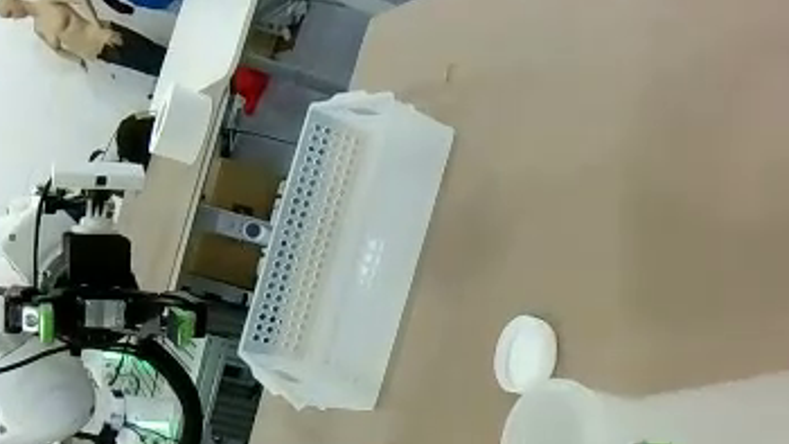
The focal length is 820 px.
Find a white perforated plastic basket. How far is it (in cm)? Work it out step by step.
Location: (375, 183)
Edge pixels: (298, 407), (387, 95)
Size in pixels = √((387 - 298)² + (407 - 95)²) = 324 px
True size ≈ 28.3 cm
Depth = focal length · true size / size in pixels = 820 · 28.3 / 324 = 71.6 cm
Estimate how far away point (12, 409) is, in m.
0.711
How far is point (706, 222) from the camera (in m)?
0.439
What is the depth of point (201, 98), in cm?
169.7
